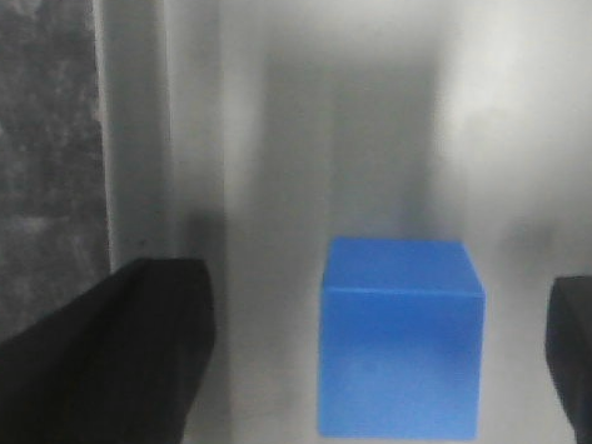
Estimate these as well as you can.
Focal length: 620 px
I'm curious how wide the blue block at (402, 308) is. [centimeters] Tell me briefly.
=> Measured across, the blue block at (402, 308) comes to 3.4 cm.
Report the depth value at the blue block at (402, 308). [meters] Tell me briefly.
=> The blue block at (402, 308) lies at roughly 0.130 m from the camera.
